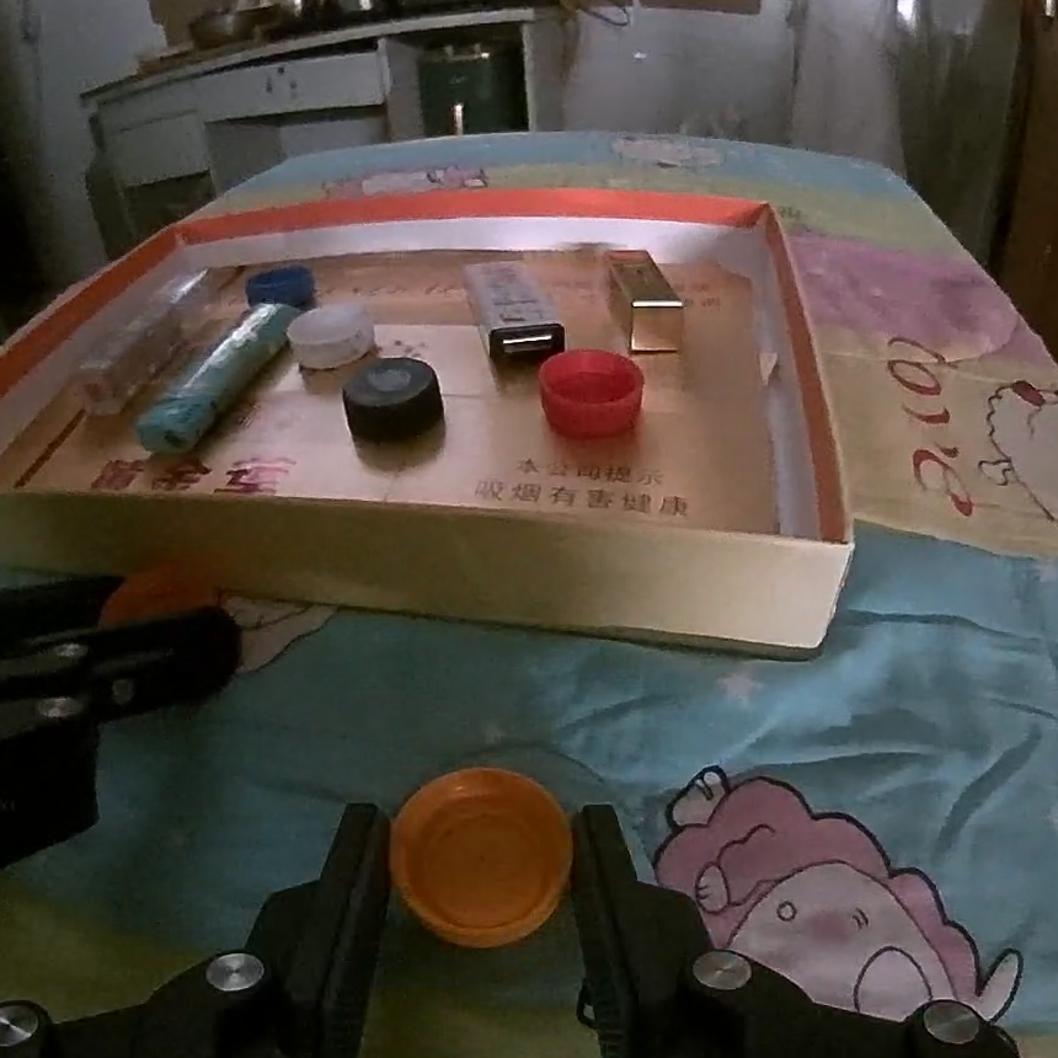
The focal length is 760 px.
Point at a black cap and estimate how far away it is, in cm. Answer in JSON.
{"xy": [393, 400], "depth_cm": 21.2}
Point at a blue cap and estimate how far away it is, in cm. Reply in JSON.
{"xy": [290, 283], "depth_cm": 28.9}
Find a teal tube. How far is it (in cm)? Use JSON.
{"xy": [208, 389], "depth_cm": 23.4}
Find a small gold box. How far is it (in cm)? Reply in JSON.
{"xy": [646, 306], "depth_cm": 22.9}
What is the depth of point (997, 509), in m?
0.18
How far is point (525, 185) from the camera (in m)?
0.41
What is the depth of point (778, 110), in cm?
153.1
